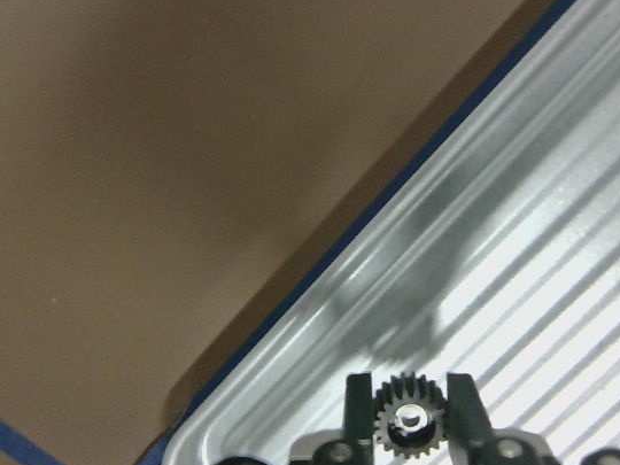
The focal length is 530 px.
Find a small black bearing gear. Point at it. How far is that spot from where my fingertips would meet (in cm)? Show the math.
Where the fingertips would meet: pixel (409, 408), depth ≈ 16.0 cm
Small black bearing gear: pixel (409, 402), depth ≈ 14.1 cm
Forward = object depth - fingertip depth = 14.1 - 16.0 = -1.9 cm
Right of the fingertips ≈ -0.1 cm
Down from the fingertips ≈ -0.8 cm
Straight-line distance = √(forward² + right² + down²) = √((-1.9)² + (-0.1)² + (-0.8)²) = 2.1 cm
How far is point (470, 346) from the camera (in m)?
0.17
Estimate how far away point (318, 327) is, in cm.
17.1
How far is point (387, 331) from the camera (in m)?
0.17
